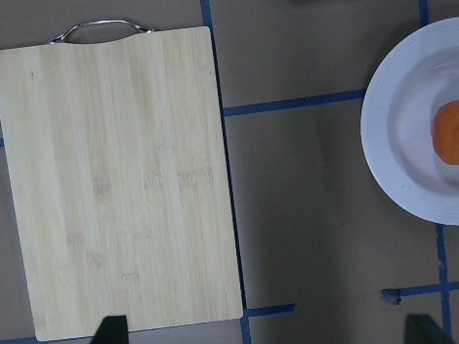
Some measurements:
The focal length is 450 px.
Query: how much left or right till im lined up with the plate at [455, 59]
Result: Right: 23.3 centimetres.
Query: How far ahead, along the approach direction, is the plate at [455, 59] from the gripper fingers?
Result: 35.1 centimetres.
Query: How big a vertical shift, in the gripper frame, aims the gripper at the plate at [455, 59]?
Result: Up: 13.3 centimetres.
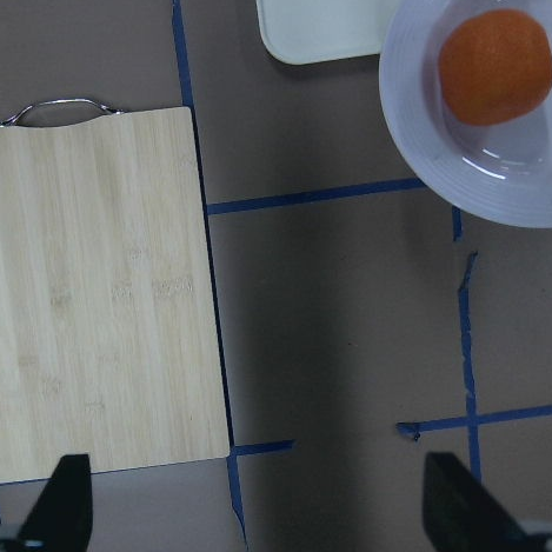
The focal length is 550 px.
Query: how much left or right till im lined up with the plate at [514, 172]
Result: Right: 23.7 centimetres.
Query: How far ahead, along the approach direction, is the plate at [514, 172] from the gripper fingers?
Result: 30.7 centimetres.
Query: How big a vertical shift, in the gripper frame, aims the gripper at the orange?
Result: Up: 18.2 centimetres.
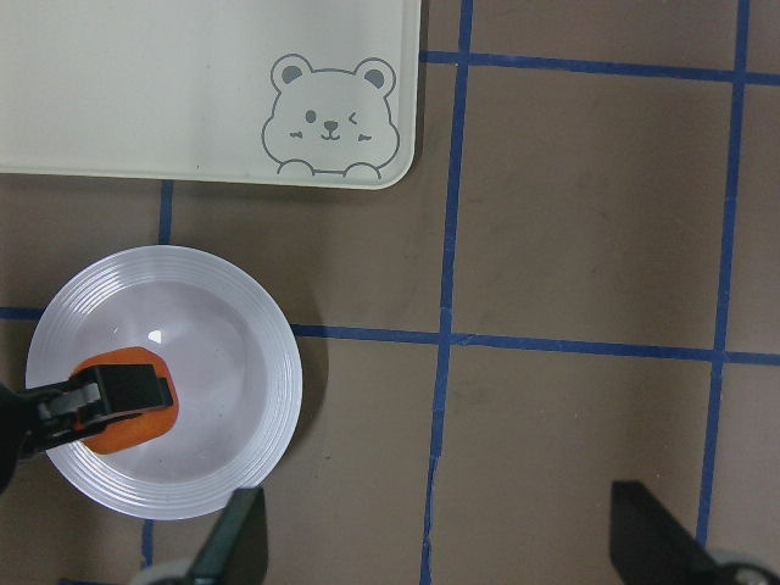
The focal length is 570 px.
Query: how much left or right till im lined up with the plate at [174, 301]
Result: Left: 19.2 centimetres.
Query: How far ahead, along the approach direction, is the plate at [174, 301] from the gripper fingers?
Result: 31.0 centimetres.
Query: How big a vertical shift, in the gripper frame, aims the gripper at the plate at [174, 301]?
Result: Up: 1.6 centimetres.
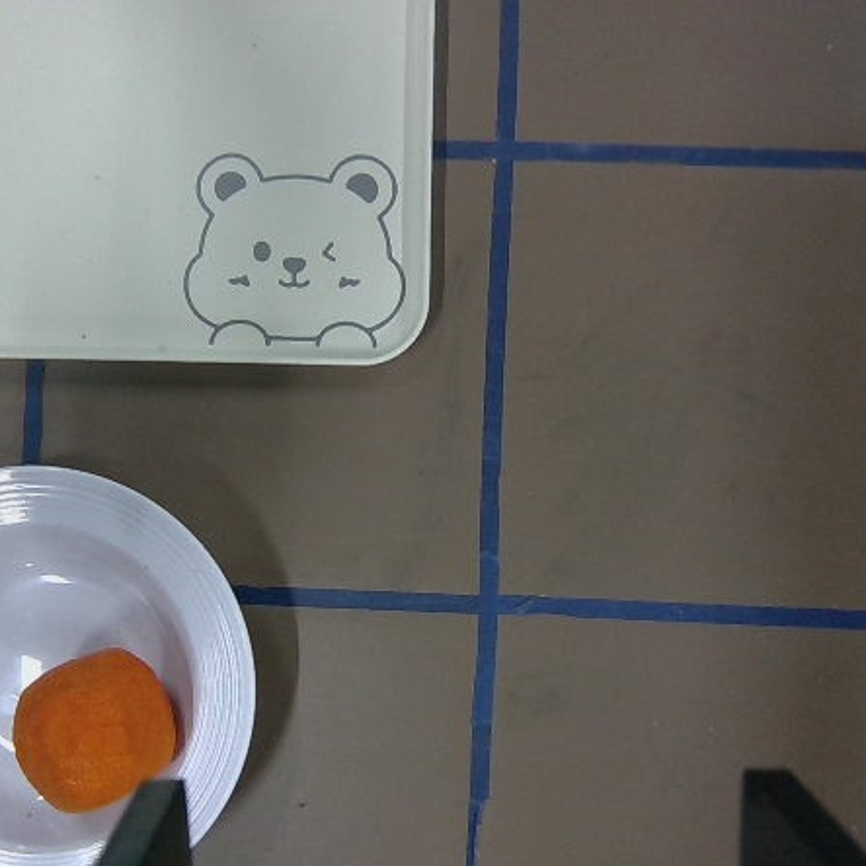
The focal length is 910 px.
Query: how much left or right till im lined up with the plate at [8, 574]
Result: Left: 21.1 centimetres.
Query: How far ahead, along the approach direction, is the plate at [8, 574] from the gripper fingers?
Result: 30.6 centimetres.
